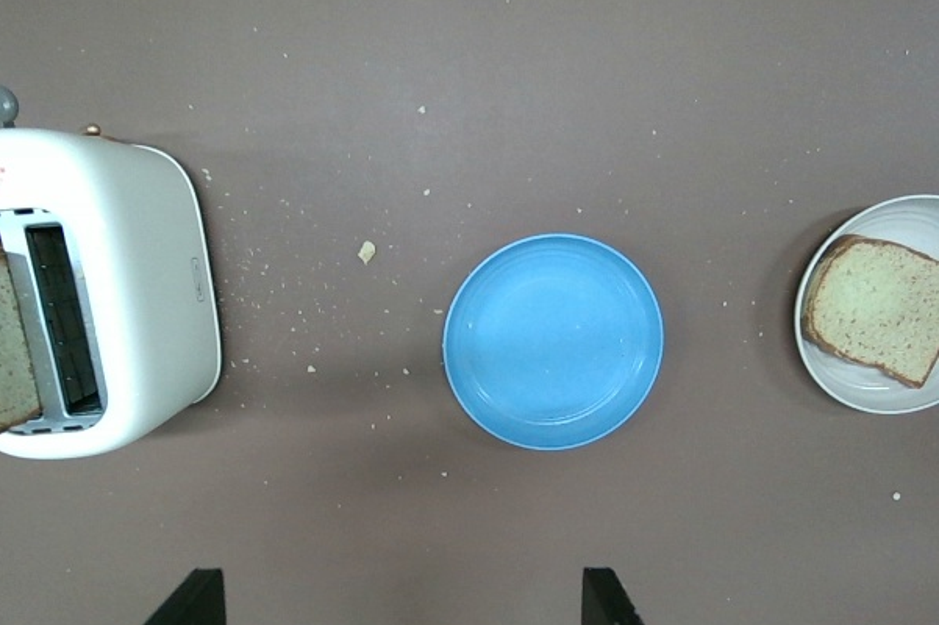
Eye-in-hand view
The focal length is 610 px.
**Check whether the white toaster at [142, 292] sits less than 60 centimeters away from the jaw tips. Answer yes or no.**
Yes

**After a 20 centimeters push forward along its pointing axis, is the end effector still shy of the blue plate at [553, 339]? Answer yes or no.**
Yes

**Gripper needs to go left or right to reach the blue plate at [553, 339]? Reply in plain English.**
With the gripper as reference, the blue plate at [553, 339] sits to the right.

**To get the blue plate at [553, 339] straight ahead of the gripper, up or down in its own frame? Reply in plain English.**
For pointing at the blue plate at [553, 339], the required vertical shift in the tool frame is up.

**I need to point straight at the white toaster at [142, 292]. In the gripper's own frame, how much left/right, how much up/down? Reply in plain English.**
The alignment correction needed for the white toaster at [142, 292] in the gripper's own frame is 19.9 centimeters left and 8.1 centimeters up.

